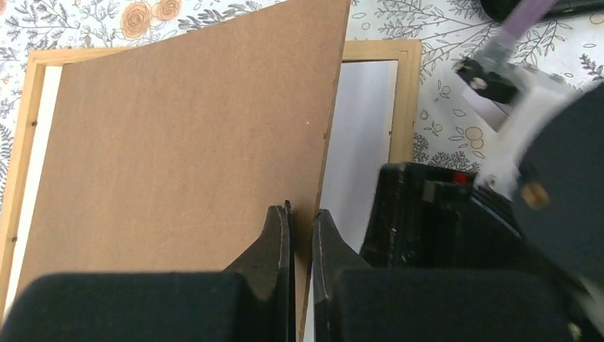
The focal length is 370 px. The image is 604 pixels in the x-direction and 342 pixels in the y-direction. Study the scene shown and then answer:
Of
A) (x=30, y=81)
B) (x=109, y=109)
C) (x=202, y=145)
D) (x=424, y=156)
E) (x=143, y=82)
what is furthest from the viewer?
(x=30, y=81)

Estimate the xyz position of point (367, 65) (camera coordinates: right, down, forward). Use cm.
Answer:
(5.1, -8.3, 29.2)

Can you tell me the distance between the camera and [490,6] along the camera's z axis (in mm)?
247

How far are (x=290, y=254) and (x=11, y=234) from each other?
446mm

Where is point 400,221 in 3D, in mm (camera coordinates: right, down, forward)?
(41, 21, 157)

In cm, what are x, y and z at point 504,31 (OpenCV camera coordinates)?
(8.9, -6.1, 15.9)

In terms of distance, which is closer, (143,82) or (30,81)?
(143,82)

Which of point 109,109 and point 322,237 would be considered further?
point 109,109

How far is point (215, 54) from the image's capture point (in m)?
0.184

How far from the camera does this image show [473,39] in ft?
0.871

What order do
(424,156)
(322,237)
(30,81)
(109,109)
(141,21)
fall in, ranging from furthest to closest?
(30,81), (141,21), (424,156), (109,109), (322,237)

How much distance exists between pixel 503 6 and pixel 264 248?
0.244 meters

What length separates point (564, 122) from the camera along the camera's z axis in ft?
0.262

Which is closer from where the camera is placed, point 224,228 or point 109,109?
point 224,228

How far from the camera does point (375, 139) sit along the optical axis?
28.5 cm

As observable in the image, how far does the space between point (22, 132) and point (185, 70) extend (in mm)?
322

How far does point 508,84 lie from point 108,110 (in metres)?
0.226

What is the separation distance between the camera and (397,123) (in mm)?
280

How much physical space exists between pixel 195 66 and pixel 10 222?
13.98 inches

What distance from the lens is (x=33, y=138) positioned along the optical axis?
41.4 cm

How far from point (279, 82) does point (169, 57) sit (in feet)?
0.275

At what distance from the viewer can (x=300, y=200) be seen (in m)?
0.140

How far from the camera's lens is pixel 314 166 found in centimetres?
14.1
